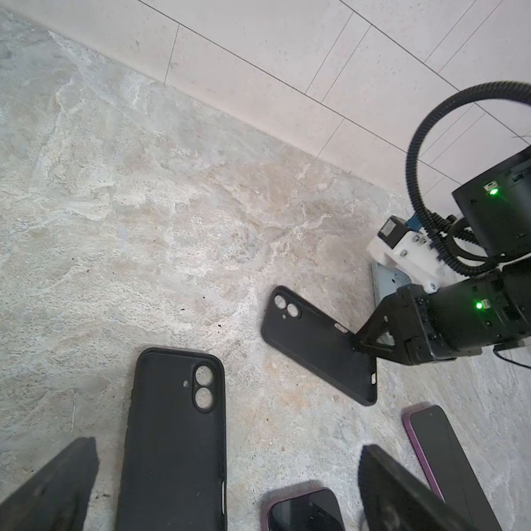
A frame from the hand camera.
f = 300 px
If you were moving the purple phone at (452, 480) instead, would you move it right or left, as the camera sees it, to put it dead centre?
Left
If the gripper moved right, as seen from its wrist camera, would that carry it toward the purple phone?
Yes
